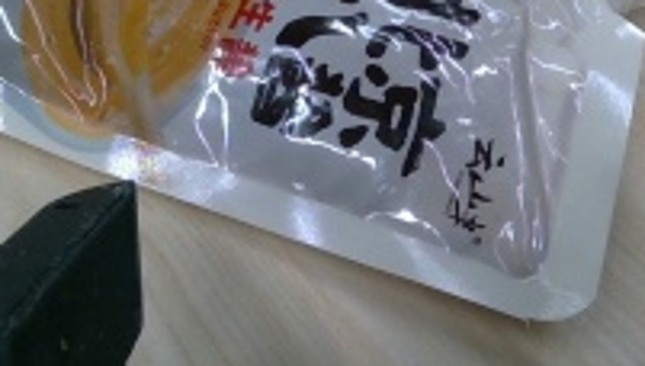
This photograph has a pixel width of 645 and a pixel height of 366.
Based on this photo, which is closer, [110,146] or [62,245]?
[62,245]

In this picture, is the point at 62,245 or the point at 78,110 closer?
the point at 62,245

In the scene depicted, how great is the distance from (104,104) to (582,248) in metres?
0.098

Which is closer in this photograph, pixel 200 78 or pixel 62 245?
pixel 62 245

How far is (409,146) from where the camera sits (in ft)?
0.425

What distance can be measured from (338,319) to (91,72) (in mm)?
70

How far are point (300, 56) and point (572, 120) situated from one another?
55 mm

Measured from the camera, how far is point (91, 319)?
0.078 meters

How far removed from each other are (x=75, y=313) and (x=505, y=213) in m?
0.081

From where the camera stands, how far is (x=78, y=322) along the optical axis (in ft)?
0.244

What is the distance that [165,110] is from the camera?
13.8 centimetres

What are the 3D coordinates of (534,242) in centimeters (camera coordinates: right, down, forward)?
(4.0, 1.1, 13.1)

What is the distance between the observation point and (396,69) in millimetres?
133

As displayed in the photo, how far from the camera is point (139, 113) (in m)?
0.139

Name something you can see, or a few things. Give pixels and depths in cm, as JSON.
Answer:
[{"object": "spouted sauce pouch", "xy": [261, 40], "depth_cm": 13.7}]

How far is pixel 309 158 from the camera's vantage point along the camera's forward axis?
0.132 meters

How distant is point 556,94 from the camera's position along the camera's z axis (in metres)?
0.135

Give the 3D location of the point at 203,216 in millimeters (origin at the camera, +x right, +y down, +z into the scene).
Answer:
(-24, 7, 140)
